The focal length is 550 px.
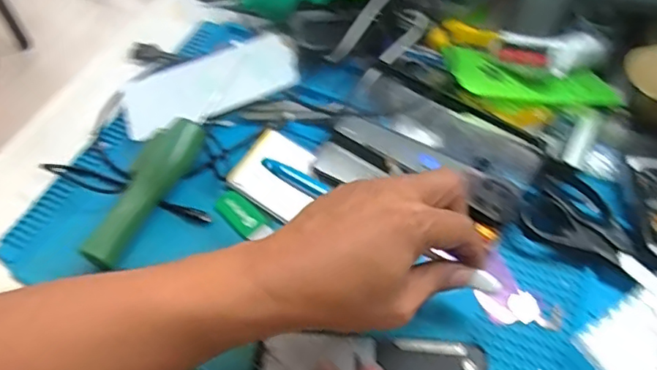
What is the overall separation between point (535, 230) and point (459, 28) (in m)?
0.223

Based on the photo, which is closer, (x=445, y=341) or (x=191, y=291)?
(x=191, y=291)

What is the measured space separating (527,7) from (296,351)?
0.456 m

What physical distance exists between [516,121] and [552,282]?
0.139 meters

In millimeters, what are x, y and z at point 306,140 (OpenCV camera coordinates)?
(-20, -40, 492)

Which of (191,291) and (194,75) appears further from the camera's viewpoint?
(194,75)

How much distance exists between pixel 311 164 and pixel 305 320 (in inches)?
7.08

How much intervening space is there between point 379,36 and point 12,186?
0.356m

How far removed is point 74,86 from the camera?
1.800 ft

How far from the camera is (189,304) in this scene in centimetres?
29.5

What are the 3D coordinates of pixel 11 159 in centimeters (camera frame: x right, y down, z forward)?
(-28.1, -2.2, 49.0)

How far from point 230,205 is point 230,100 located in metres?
0.104

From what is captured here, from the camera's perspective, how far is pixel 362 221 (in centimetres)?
31.7

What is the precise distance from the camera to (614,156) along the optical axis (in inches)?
18.81

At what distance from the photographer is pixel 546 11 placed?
0.614 m

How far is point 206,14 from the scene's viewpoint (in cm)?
63.8

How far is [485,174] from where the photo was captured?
444 mm

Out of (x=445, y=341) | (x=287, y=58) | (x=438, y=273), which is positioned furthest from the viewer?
(x=287, y=58)

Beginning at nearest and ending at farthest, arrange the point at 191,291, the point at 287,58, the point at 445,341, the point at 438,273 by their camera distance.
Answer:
the point at 191,291
the point at 438,273
the point at 445,341
the point at 287,58

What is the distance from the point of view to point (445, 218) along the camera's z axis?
1.057 feet

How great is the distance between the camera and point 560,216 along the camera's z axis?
42.6 cm

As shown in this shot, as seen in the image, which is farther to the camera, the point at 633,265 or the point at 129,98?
the point at 129,98

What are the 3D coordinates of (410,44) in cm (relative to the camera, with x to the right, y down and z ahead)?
(7.7, -13.2, 51.7)
